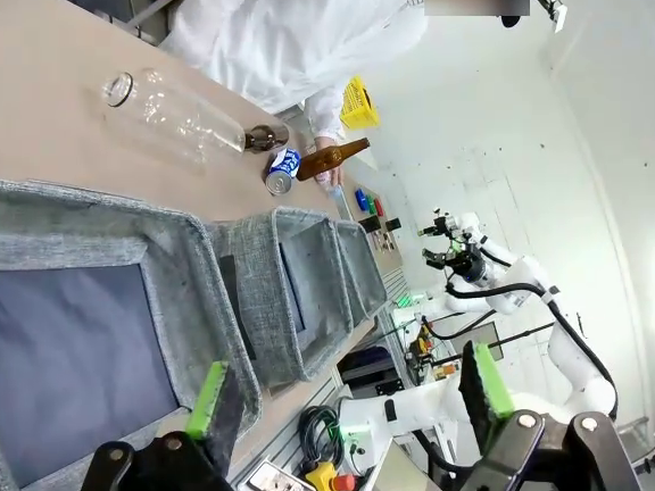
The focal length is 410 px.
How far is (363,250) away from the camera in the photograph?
1.100 metres

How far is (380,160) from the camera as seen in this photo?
11.942 feet

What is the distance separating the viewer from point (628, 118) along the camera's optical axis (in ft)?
7.060

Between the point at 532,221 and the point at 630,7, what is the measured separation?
6.600 ft

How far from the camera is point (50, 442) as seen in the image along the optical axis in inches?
9.21

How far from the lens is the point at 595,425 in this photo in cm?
8.0

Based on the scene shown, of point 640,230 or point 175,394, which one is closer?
point 175,394

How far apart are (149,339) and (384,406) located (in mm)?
746

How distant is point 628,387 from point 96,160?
4140mm

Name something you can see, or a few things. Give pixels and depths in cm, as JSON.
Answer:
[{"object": "blue can", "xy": [282, 173], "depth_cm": 79.4}]

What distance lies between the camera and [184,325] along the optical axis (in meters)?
0.417

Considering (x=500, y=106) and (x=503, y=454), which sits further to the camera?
(x=500, y=106)

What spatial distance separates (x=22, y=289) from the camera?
259 mm

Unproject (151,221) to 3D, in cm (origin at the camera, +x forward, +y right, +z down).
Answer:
(37.9, -17.2, -2.4)

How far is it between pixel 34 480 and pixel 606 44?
9.930 ft

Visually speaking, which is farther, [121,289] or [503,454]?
[121,289]

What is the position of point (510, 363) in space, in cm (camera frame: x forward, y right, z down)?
(326.7, 159.3, 102.4)

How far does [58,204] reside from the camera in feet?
0.841
